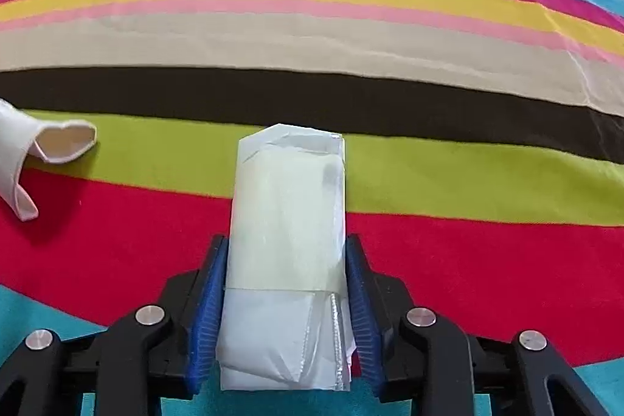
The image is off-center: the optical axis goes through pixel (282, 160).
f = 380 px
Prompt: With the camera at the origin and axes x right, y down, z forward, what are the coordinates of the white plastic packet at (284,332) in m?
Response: (0.000, 0.049, 0.095)

